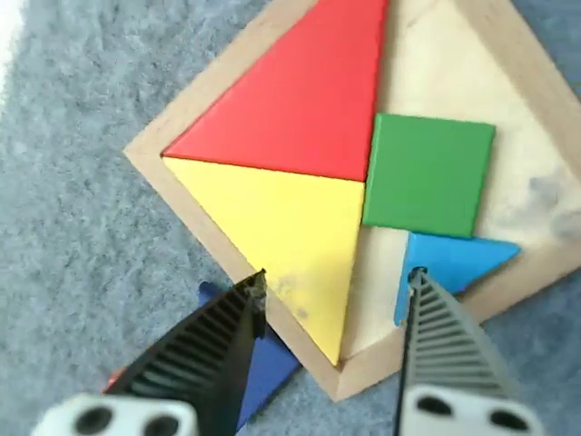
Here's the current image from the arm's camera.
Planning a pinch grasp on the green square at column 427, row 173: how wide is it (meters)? 0.04 m
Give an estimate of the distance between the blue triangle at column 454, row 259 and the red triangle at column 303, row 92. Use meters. 0.07 m
